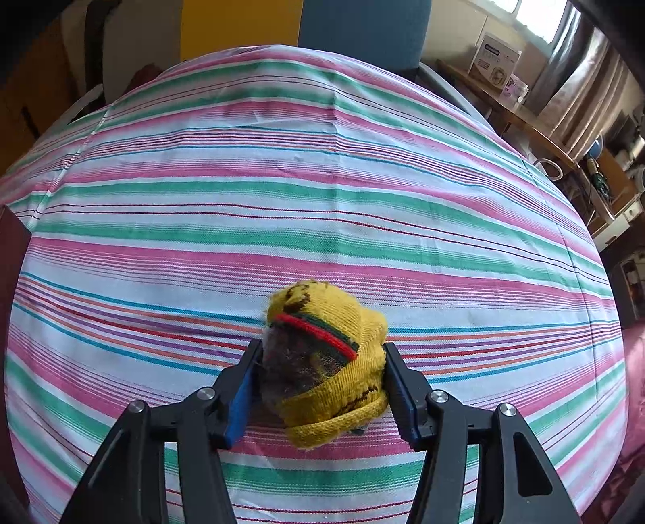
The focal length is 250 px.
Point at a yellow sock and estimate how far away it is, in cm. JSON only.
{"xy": [331, 359], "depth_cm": 8.8}
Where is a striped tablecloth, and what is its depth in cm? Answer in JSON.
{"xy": [323, 194], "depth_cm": 17.4}
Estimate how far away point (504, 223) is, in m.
0.196
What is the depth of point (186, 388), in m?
0.107
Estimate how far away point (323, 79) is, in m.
0.213
